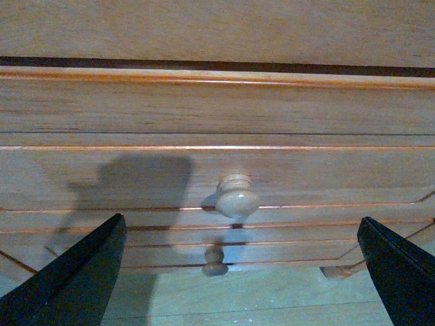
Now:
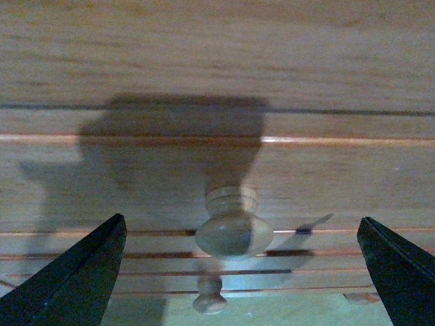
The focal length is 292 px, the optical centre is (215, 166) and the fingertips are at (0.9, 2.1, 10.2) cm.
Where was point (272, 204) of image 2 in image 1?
[260, 186]
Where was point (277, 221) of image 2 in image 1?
[263, 198]
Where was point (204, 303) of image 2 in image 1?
[211, 268]
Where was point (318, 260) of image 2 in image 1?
[296, 232]
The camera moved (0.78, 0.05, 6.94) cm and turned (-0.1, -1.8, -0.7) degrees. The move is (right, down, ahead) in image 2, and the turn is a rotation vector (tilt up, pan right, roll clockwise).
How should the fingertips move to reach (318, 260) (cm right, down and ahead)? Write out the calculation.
In image 1: (296, 232)
Lens distortion: small
Without the rotation = (296, 232) rotated by (0.1, 1.8, 0.7) degrees = (305, 233)
Parallax in y = 233 - 260 = -27 px
Pixels from centre = 233 - 166 = 67 px
Depth = (focal length * move down - pixels from centre * move ahead) / parallax = (292 * 0.05 - 67 * 6.94) / (-27) = (14.6 - 464.98) / (-27) = -450.38 / (-27) = 16.7 cm
Right of the camera = (x - centre x) * depth / focal length = (318 - 215) * 16.7 / 292 = 5.9 cm
Down from the camera = (y - centre y) * depth / focal length = (260 - 166) * 16.7 / 292 = 5.4 cm
From the fingertips = (right, down, depth) - fingertips = (5.9, 5.4, 16.7) - (0.9, 2.1, 10.2) = (5.0, 3.3, 6.5) cm
Would closing now pinch that exact spot? no
